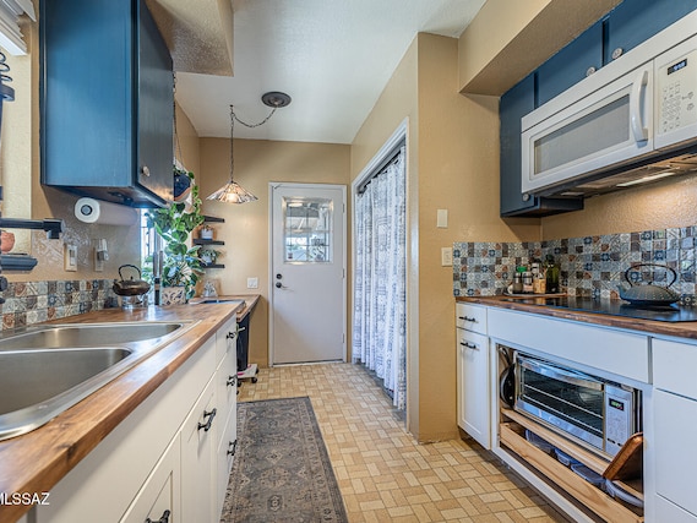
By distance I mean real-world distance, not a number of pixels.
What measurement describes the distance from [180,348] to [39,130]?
3.51ft

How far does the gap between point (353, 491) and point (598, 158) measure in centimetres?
190

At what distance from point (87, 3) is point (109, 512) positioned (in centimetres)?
169

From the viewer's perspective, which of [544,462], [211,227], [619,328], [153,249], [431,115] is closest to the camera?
[619,328]

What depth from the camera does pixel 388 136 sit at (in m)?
2.74

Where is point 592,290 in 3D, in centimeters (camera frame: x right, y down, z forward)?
(138, 17, 204)

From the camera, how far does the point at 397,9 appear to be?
1.98 meters

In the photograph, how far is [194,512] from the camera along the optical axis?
3.24 feet

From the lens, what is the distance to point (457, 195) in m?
2.26

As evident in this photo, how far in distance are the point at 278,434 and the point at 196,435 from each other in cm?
134

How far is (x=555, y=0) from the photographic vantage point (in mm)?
1540

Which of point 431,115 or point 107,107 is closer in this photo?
point 107,107

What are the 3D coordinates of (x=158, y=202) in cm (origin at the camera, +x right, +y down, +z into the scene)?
(-97, -30, 174)

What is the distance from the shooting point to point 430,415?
217cm

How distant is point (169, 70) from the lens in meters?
1.79

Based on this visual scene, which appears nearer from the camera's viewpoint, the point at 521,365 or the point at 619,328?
the point at 619,328

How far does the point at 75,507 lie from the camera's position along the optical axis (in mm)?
437

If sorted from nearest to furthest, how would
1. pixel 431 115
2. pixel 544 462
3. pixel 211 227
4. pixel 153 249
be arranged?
pixel 544 462
pixel 431 115
pixel 153 249
pixel 211 227

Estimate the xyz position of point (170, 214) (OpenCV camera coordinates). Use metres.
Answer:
(-1.28, -0.33, 2.45)

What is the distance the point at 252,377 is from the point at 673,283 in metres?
3.08

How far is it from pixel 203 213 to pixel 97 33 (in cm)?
251

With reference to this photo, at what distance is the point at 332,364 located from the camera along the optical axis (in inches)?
154
